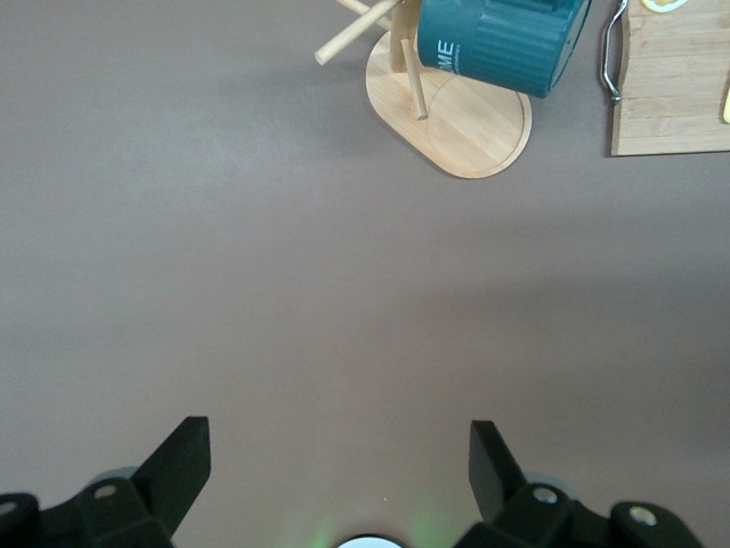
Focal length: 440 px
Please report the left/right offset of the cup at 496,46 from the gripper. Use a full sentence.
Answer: The left/right gap between the gripper fingers and the cup at 496,46 measures 9.4cm right.
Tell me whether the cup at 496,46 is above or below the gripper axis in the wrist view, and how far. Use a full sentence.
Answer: Looking through the wrist camera, the vertical separation between the gripper's forward line and the cup at 496,46 is 20.4cm up.
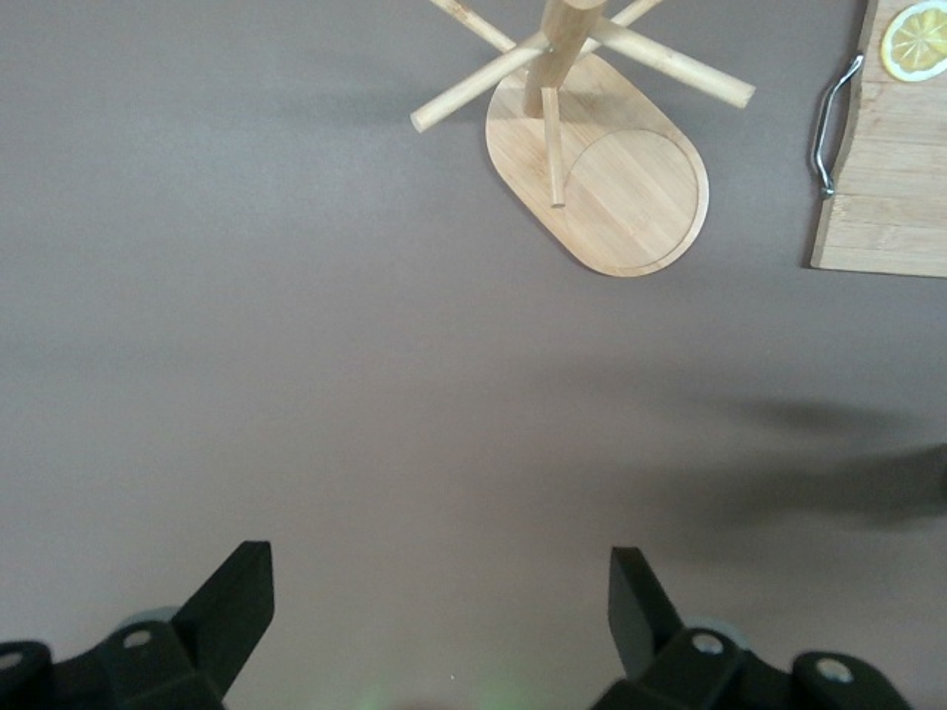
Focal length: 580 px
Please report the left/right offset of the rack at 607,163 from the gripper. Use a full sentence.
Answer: The left/right gap between the gripper fingers and the rack at 607,163 measures 12.3cm right.
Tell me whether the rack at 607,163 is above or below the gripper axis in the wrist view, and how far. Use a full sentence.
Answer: Looking through the wrist camera, the vertical separation between the gripper's forward line and the rack at 607,163 is 20.5cm up.
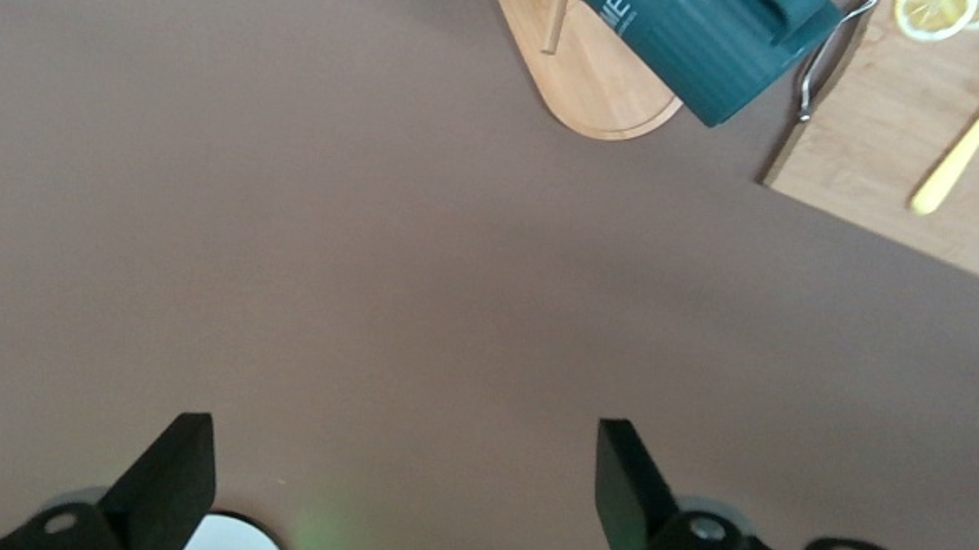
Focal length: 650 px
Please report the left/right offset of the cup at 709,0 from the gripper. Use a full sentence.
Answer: The left/right gap between the gripper fingers and the cup at 709,0 measures 12.4cm right.
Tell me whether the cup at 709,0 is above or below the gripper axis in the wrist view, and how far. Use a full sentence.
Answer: Looking through the wrist camera, the vertical separation between the gripper's forward line and the cup at 709,0 is 14.3cm up.
